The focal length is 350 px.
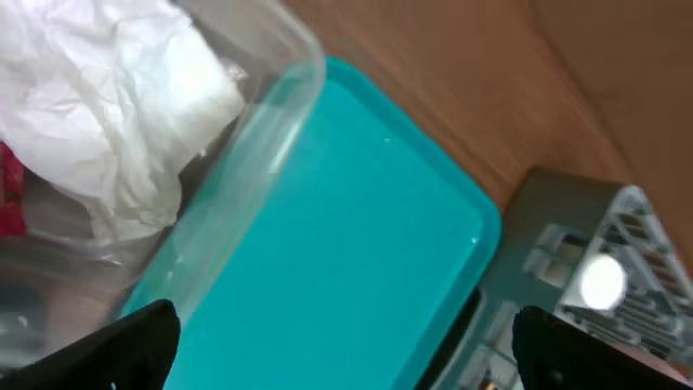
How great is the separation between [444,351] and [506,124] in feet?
0.860

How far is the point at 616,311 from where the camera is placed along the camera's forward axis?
577mm

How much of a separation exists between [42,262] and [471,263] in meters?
0.380

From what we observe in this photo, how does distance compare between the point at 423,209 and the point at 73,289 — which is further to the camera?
the point at 423,209

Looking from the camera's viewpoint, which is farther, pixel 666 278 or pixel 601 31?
pixel 666 278

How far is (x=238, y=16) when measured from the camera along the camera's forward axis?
0.240 meters

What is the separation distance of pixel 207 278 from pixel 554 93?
1.442ft

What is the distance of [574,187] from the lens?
37.5cm

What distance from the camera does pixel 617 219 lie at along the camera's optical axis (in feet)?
1.336

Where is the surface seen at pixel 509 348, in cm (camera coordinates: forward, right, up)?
(34.9, 16.2, -15.2)

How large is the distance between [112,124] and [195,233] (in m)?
0.092

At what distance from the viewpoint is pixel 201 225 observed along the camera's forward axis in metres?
0.250

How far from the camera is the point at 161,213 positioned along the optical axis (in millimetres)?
228

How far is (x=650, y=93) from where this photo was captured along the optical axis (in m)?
0.392

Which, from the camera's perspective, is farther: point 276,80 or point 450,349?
point 450,349

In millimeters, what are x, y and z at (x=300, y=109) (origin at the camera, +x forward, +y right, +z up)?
(171, -23, 42)

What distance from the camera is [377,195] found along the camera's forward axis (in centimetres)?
32.8

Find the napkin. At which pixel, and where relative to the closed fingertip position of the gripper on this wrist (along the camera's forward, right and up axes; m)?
[97, 98], offset (0.086, -0.129, 0.085)
